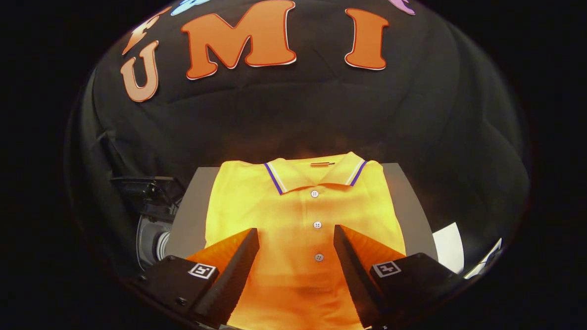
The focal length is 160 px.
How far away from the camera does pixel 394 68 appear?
16.96 inches

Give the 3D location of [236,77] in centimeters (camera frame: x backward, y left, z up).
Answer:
(-45.6, 19.8, 34.5)

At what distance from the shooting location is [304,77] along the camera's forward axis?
0.481 metres

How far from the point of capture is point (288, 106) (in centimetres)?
56.4

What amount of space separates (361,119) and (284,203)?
0.569 meters

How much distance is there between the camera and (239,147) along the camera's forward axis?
0.693 metres

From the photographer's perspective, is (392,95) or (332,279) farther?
(392,95)

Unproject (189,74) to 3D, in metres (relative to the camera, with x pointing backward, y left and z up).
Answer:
(-0.410, 0.382, 0.379)

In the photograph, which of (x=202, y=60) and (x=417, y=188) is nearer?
(x=202, y=60)

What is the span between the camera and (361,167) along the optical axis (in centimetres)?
25.5

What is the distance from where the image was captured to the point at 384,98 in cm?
53.9

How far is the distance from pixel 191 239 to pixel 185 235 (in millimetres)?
15

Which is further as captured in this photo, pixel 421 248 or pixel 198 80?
pixel 198 80

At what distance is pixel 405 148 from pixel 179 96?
112.5 cm

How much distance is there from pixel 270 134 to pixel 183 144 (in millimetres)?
449

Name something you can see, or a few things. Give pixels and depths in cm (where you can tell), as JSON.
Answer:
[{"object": "yellow polo shirt", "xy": [298, 230], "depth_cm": 18.9}, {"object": "pale grey desk", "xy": [186, 220], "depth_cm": 19.8}, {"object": "dark machine", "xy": [149, 210]}]

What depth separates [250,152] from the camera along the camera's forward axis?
71.5 centimetres

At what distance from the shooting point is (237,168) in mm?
277
